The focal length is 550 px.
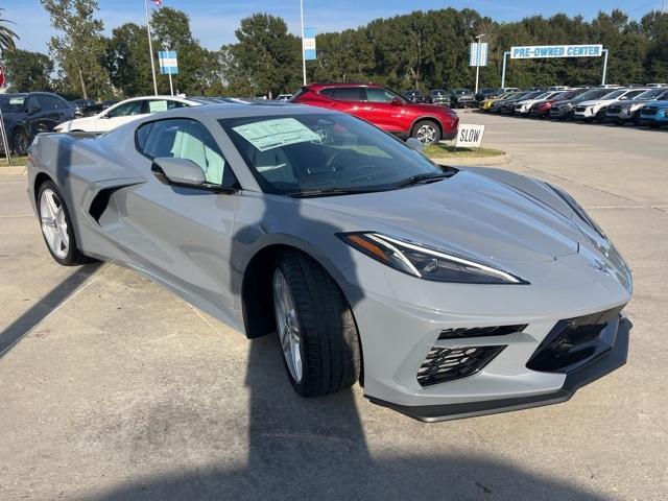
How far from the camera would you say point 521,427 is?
251 centimetres

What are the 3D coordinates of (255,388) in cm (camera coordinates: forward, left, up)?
(286, 41, -72)

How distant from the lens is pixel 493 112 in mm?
40688

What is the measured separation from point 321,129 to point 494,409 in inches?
82.1

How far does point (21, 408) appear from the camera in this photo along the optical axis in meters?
2.70

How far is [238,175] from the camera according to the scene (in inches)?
117

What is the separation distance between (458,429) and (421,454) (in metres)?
0.26

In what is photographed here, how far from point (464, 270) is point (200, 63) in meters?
78.2

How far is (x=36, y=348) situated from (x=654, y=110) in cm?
2322

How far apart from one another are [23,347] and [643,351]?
3689 millimetres

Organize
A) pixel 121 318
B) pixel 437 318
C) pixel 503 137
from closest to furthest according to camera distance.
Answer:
pixel 437 318, pixel 121 318, pixel 503 137

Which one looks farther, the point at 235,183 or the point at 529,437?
the point at 235,183

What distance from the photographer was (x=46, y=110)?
44.2 feet

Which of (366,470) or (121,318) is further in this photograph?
(121,318)

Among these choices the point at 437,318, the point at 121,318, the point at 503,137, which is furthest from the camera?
the point at 503,137

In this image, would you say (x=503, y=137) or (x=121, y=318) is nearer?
(x=121, y=318)

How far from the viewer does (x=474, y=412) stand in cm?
218

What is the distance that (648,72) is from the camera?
257 feet

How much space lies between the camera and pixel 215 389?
2.86 m

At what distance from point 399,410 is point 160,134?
258 cm

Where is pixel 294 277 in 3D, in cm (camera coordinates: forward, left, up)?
(248, 18, -12)

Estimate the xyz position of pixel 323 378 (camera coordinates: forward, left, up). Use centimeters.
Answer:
(246, 5, -57)

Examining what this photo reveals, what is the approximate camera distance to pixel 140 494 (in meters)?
2.12
